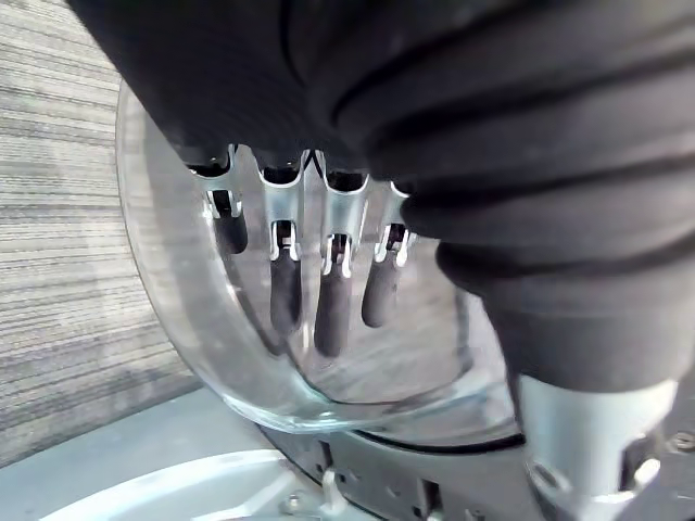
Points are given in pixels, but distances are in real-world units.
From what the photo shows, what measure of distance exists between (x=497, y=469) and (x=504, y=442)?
0.012 m

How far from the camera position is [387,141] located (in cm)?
6.5

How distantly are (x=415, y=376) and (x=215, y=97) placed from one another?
18.0cm

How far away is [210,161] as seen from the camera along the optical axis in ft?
0.378

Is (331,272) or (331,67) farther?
(331,272)

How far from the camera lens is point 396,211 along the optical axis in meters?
0.137

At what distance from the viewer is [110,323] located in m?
0.463

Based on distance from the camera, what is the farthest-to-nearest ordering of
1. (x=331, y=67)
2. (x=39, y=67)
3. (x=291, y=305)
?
(x=39, y=67) > (x=291, y=305) > (x=331, y=67)

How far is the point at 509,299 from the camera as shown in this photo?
0.063 metres

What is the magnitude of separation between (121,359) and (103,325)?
0.055 metres

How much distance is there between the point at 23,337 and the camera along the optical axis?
39.8 centimetres

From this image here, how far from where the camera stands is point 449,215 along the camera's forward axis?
6.2cm

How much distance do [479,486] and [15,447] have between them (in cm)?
48.4

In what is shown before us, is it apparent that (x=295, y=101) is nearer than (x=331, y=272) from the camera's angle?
Yes

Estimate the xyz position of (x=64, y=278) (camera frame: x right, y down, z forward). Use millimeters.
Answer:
(-381, 9, 426)

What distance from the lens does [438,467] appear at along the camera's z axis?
162mm

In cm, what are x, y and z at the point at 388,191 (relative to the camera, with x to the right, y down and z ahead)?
(1.3, -3.4, 13.8)
